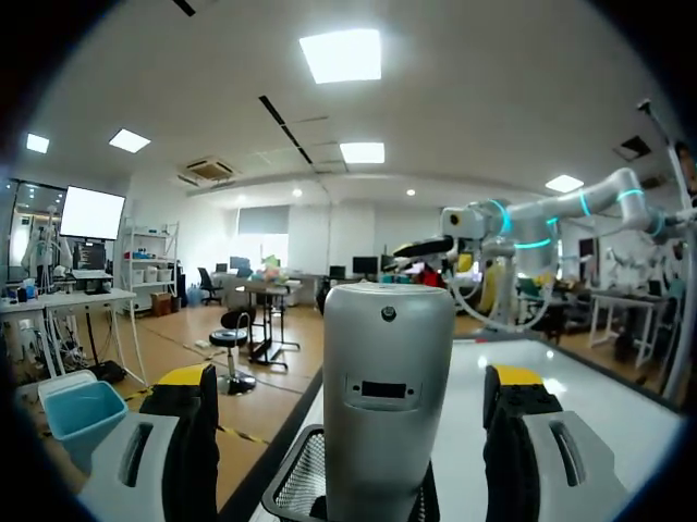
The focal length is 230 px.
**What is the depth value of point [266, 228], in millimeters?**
5033

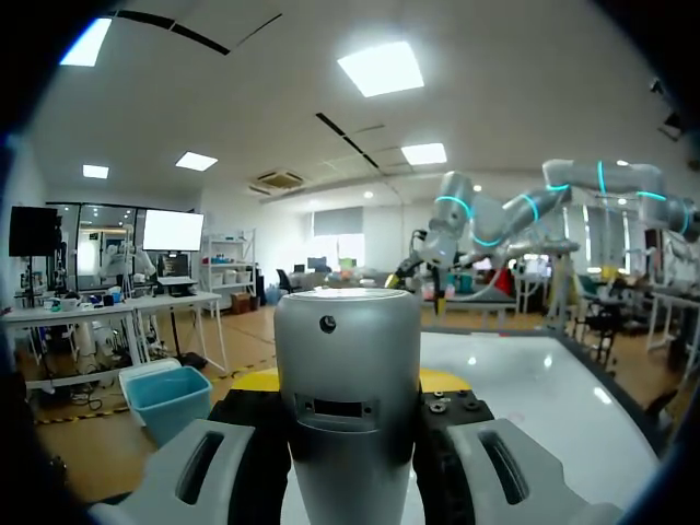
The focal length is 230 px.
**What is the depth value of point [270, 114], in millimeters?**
1999

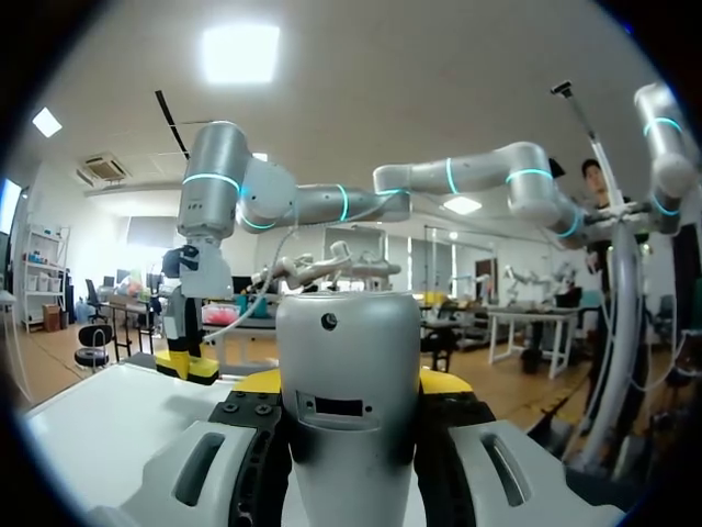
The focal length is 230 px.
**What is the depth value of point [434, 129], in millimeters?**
2018

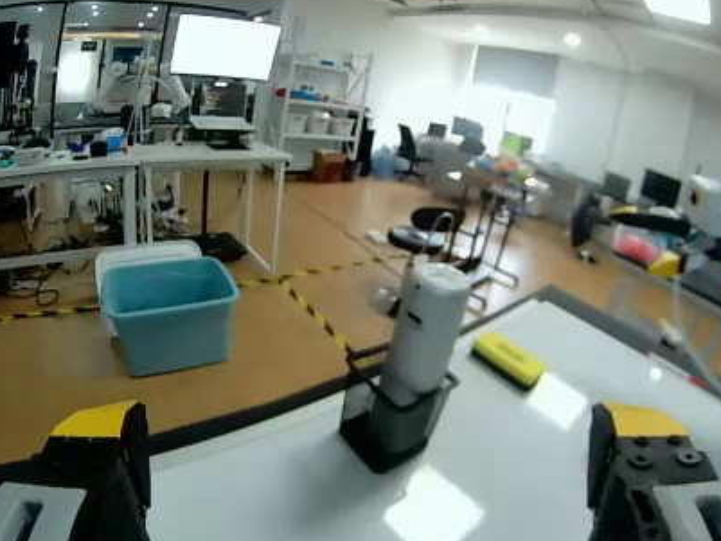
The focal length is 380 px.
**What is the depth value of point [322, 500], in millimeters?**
291

